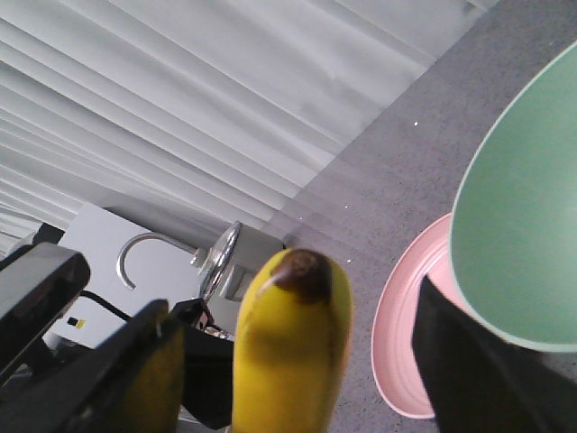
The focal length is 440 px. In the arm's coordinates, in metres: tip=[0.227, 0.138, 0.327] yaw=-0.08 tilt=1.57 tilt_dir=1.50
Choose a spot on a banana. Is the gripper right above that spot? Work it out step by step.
Banana: at (293, 325)
Where the gripper would land: (297, 328)
Error right in the image ≈ -0.003 m
Error up in the image ≈ 0.005 m
Image right, in the arm's axes = (cos(yaw), sin(yaw)) = (cos(-0.08), sin(-0.08)) = (0.997, -0.080)
Image up, in the arm's axes = (-sin(yaw), cos(yaw)) = (0.080, 0.997)
Move = error right · image right + error up · image up = -0.003 · (0.997, -0.080) + 0.005 · (0.080, 0.997) = (-0.003, 0.005) m
New position = tip + move = (0.227, 0.138) + (-0.003, 0.005) = (0.224, 0.143) m
Length of the move = √((-0.003)² + 0.005²) = 0.006 m
Lined up (within 0.02 m)? 0.006 < 0.02, so yes
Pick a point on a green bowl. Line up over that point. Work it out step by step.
Green bowl: at (514, 225)
Where the gripper would land: (297, 328)
Error right in the image ≈ 0.029 m
Error up in the image ≈ 0.188 m
Image right, in the arm's axes = (cos(yaw), sin(yaw)) = (cos(-0.08), sin(-0.08)) = (0.997, -0.080)
Image up, in the arm's axes = (-sin(yaw), cos(yaw)) = (0.080, 0.997)
Move = error right · image right + error up · image up = 0.029 · (0.997, -0.080) + 0.188 · (0.080, 0.997) = (0.044, 0.185) m
New position = tip + move = (0.227, 0.138) + (0.044, 0.185) = (0.271, 0.323) m
Length of the move = √(0.044² + 0.185²) = 0.190 m
Already lined up (within 0.02 m)? 0.190 ≥ 0.02, so no
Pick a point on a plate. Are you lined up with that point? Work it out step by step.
Plate: at (398, 378)
Where the gripper would land: (297, 328)
Error right in the image ≈ -0.157 m, ignoring height (the point only appears right of the landing spot because of the viewpoint)
Error up in the image ≈ 0.244 m, ignoring height (the point only appears below the landing spot because of the viewpoint)
Image right, in the arm's axes = (cos(yaw), sin(yaw)) = (cos(-0.08), sin(-0.08)) = (0.997, -0.080)
Image up, in the arm's axes = (-sin(yaw), cos(yaw)) = (0.080, 0.997)
Move = error right · image right + error up · image up = -0.157 · (0.997, -0.080) + 0.244 · (0.080, 0.997) = (-0.137, 0.256) m
New position = tip + move = (0.227, 0.138) + (-0.137, 0.256) = (0.090, 0.394) m
Length of the move = √((-0.137)² + 0.256²) = 0.290 m
Lined up (within 0.02 m)? 0.290 ≥ 0.02, so no
